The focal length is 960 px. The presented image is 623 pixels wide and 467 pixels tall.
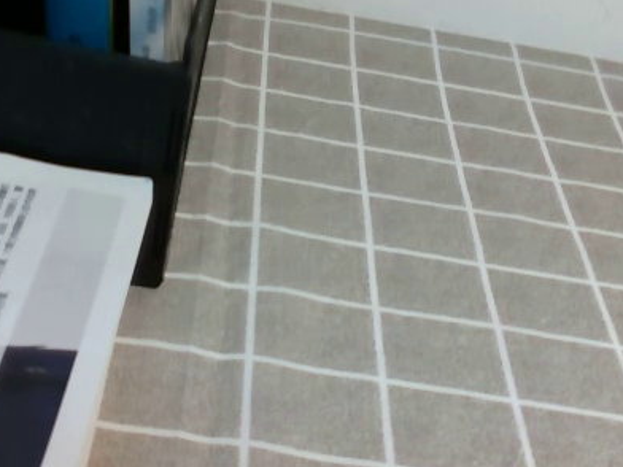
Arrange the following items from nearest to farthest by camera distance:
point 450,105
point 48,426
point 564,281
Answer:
point 48,426 < point 564,281 < point 450,105

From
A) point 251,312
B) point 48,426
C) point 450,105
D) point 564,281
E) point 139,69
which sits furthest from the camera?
point 450,105

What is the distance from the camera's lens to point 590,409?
14.42 inches

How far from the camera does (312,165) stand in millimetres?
453

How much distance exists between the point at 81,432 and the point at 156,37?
0.566ft

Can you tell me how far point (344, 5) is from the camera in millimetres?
588

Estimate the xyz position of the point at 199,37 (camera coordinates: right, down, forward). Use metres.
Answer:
(-0.041, -0.071, 0.353)

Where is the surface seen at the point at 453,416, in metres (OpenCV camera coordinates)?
(0.051, 0.066, 0.346)

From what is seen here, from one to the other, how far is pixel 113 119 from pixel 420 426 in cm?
14.9

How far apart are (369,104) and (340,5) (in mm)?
105

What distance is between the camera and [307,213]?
423 millimetres

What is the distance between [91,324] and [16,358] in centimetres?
2.4

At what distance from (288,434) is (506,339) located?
11.0 cm

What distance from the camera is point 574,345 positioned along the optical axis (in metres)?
0.393

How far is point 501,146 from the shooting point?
1.654 ft

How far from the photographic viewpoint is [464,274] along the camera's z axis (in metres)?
0.414

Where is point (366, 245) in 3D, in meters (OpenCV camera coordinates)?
(0.023, 0.005, 0.414)

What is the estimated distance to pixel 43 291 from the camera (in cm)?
28.0

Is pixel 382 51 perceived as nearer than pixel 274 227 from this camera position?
No

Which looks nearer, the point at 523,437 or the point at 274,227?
the point at 523,437

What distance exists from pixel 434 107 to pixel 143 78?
0.809 feet

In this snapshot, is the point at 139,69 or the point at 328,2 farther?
the point at 328,2

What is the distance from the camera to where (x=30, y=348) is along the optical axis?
26.1 cm
